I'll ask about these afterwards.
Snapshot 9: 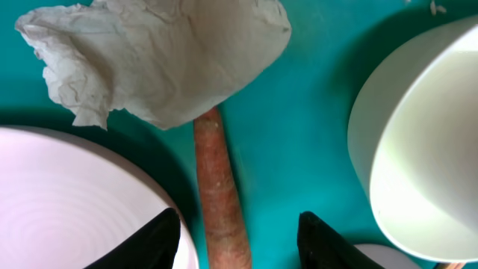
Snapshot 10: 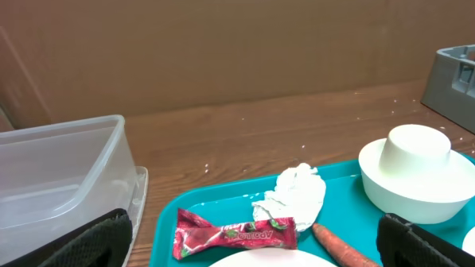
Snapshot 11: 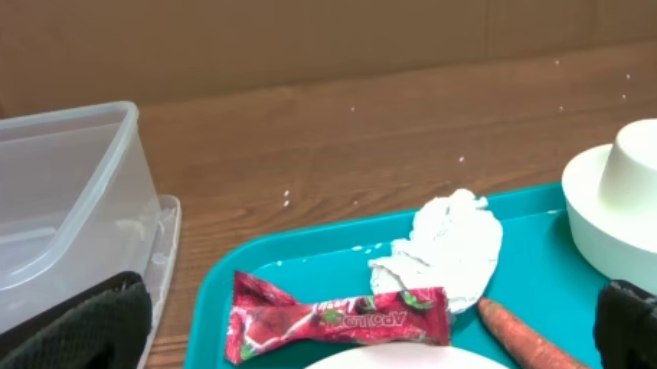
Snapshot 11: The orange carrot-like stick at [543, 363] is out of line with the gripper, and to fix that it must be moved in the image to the left.
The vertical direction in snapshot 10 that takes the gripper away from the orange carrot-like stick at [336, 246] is up.
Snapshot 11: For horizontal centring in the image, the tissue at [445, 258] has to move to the left.
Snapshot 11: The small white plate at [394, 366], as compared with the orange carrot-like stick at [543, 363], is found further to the left in the image.
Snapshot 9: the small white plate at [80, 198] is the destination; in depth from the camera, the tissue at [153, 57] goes farther
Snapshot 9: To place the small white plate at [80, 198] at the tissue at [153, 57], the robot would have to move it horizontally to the right in the image.
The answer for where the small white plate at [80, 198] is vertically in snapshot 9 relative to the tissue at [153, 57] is down.
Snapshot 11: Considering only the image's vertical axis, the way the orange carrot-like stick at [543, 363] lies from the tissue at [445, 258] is down.
